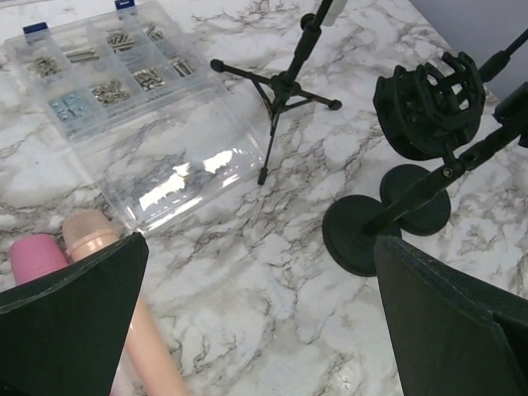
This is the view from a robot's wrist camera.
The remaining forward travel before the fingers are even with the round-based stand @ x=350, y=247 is 18 centimetres.
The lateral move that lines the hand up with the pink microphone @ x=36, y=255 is 21 centimetres to the left.
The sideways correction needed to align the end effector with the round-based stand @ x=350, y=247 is 9 centimetres to the right.
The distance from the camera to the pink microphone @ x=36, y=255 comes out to 35 centimetres.
